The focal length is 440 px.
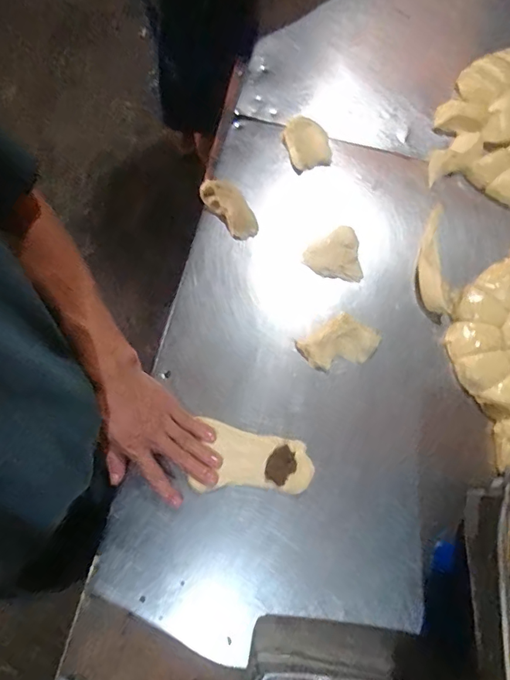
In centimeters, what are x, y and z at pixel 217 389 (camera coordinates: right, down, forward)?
(-4.8, 6.3, 56.8)

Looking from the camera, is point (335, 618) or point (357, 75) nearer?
point (335, 618)

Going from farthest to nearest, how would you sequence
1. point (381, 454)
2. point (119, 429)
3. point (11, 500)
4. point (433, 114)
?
point (433, 114) → point (381, 454) → point (119, 429) → point (11, 500)

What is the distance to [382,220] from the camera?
0.616 metres

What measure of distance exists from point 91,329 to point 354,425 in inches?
12.87

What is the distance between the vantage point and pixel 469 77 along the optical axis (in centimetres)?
68.5

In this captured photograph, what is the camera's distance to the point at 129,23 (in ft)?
6.307

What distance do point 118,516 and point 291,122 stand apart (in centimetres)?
59.4

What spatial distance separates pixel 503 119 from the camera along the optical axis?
0.660 meters

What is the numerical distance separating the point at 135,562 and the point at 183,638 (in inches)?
3.69

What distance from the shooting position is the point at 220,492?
20.68 inches

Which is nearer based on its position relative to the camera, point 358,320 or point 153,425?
point 153,425

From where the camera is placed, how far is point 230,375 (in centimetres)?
57.2

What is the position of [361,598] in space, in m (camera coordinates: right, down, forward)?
(0.120, 0.290, 0.499)

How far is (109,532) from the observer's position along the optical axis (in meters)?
0.510

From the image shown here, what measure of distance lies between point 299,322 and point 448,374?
20.1 centimetres

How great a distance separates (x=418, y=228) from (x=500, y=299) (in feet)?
0.472

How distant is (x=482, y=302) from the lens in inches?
22.90

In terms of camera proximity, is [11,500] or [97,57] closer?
[11,500]

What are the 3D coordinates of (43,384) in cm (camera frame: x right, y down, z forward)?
(-16.8, 3.6, 35.3)

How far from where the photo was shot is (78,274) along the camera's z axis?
0.454m

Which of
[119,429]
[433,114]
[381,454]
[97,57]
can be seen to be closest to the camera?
[119,429]

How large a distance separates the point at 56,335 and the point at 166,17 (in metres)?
0.806
